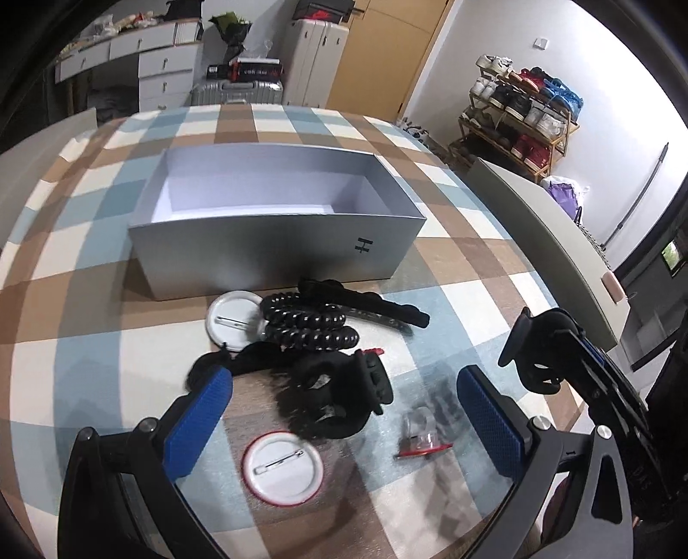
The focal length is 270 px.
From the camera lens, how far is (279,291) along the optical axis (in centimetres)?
18.0

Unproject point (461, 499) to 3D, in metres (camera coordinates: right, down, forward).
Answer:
(0.076, 0.134, 0.121)

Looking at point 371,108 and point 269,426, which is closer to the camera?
point 269,426

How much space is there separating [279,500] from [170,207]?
22.9 cm

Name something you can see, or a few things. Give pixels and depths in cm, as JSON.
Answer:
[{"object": "silver box", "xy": [275, 247], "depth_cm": 14.7}]

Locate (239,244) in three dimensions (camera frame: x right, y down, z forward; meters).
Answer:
(-0.057, -0.027, 0.135)

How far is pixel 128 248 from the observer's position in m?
0.160

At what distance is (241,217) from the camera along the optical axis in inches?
4.79

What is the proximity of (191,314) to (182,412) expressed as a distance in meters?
0.097

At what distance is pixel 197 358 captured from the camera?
13.5 centimetres

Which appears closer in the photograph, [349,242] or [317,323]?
[317,323]

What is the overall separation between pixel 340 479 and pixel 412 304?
5.53 inches

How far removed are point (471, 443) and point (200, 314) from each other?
203mm

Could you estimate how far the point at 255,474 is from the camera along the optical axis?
10.7 centimetres

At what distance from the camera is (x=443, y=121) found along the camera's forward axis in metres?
1.718

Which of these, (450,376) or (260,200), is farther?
(260,200)

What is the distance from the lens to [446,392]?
16.8cm

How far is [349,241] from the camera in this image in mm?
164
